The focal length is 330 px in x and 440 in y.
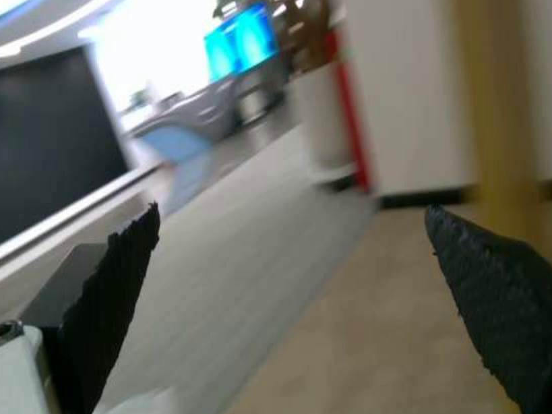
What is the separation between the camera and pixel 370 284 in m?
0.99

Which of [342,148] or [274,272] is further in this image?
[342,148]

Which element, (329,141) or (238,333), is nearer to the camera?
(238,333)

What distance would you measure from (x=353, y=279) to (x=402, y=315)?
23.0cm

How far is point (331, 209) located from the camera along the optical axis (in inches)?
63.37

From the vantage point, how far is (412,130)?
1.18 m

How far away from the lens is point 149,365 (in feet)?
3.74

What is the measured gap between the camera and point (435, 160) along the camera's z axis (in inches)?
45.83

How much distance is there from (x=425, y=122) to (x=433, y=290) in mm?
486

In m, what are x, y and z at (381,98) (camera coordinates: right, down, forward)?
(0.384, -0.299, 1.223)

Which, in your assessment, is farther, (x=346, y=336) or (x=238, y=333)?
(x=238, y=333)

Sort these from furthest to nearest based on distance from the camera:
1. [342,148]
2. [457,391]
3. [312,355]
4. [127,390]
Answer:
1. [342,148]
2. [127,390]
3. [312,355]
4. [457,391]

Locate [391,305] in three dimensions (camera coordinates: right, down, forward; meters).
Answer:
(0.306, 0.197, 0.877)

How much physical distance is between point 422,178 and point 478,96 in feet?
2.78

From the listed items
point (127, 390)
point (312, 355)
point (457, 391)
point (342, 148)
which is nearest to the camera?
point (457, 391)

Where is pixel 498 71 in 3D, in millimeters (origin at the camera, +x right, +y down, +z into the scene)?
(279, -128, 421)

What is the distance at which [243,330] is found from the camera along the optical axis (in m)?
1.08

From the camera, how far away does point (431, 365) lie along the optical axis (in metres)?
0.68

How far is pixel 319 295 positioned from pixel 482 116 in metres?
0.71

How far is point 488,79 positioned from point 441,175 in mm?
821

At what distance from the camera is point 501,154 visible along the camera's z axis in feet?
1.43

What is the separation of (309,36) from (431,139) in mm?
762

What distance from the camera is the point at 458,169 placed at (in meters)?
1.12
